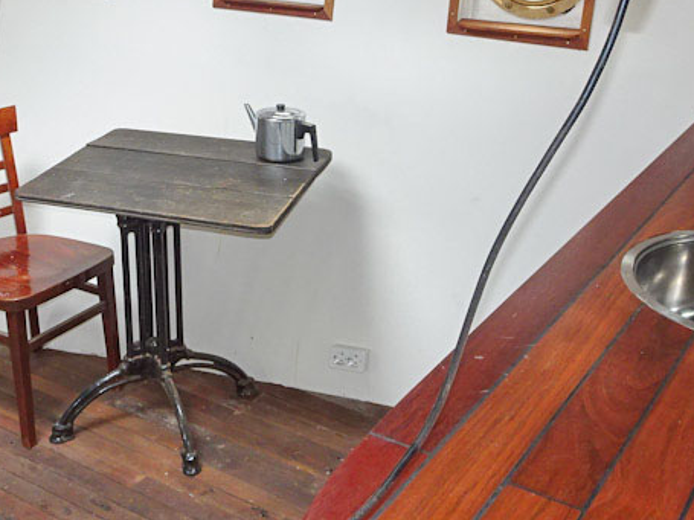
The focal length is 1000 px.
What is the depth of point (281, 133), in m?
2.580
